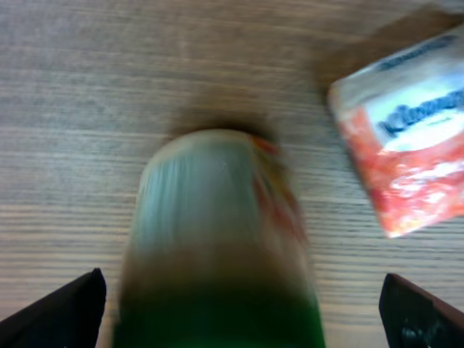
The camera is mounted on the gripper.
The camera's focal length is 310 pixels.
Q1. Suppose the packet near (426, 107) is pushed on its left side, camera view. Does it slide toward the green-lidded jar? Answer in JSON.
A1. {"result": "no"}

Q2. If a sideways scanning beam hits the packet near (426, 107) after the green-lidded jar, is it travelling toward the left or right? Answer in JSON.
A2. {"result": "right"}

